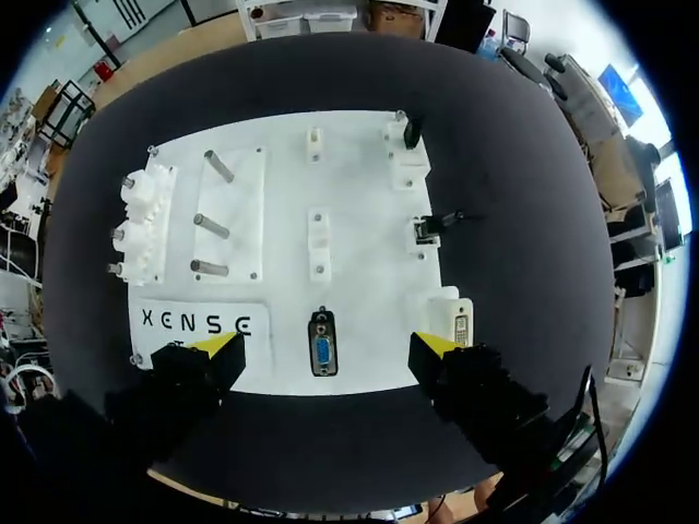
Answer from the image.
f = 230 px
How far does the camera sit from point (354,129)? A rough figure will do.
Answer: ~193 millimetres.
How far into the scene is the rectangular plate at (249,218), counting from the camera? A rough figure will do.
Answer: ~172 millimetres.
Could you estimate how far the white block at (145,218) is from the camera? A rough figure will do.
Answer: ~160 millimetres.
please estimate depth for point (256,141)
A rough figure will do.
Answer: ~190 millimetres.
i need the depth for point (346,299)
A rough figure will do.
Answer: ~170 millimetres.
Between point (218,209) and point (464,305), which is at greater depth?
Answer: Point (218,209).
